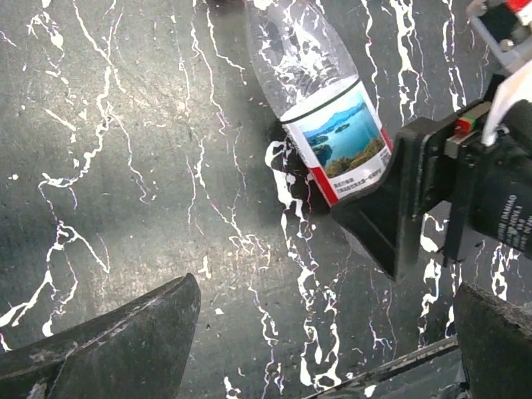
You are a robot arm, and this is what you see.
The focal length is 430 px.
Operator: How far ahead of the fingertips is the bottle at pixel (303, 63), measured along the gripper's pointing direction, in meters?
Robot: 0.229
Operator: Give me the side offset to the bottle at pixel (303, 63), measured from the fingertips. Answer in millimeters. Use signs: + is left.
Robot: 19
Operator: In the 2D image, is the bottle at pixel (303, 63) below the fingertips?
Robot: no
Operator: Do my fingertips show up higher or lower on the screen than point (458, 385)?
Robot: higher
